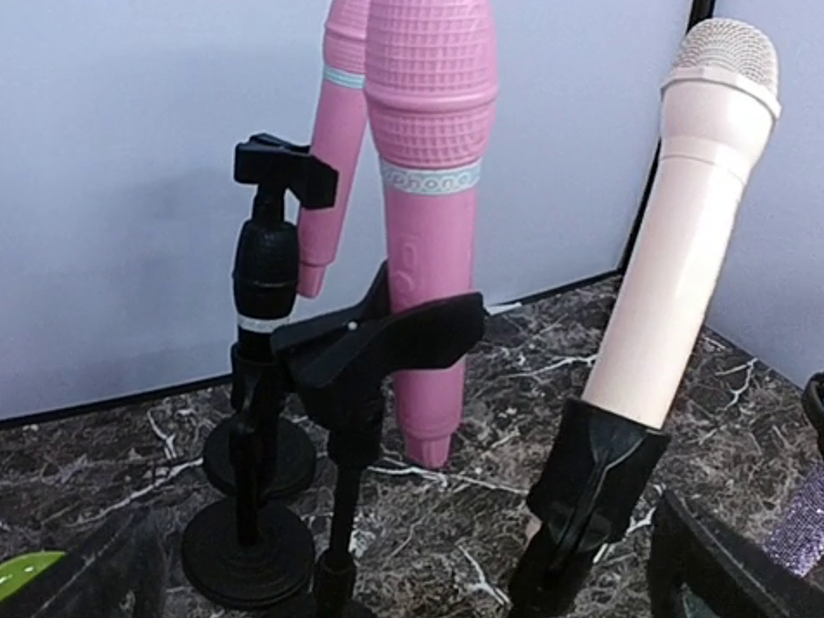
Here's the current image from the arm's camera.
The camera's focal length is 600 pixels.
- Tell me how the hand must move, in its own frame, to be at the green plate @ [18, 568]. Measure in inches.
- Left 11.8 inches, then down 11.8 inches, then forward 5.8 inches
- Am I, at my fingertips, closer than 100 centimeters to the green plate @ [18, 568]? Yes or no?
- Yes
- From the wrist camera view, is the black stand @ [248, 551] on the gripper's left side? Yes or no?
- Yes
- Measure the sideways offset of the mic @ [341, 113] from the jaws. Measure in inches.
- Left 1.4 inches
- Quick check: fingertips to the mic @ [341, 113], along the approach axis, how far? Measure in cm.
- 29.8 centimeters
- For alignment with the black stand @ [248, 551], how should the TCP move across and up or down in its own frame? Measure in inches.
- Left 4.8 inches, then down 12.6 inches
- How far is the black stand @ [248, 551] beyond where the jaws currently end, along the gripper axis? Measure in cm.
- 21.6 centimeters
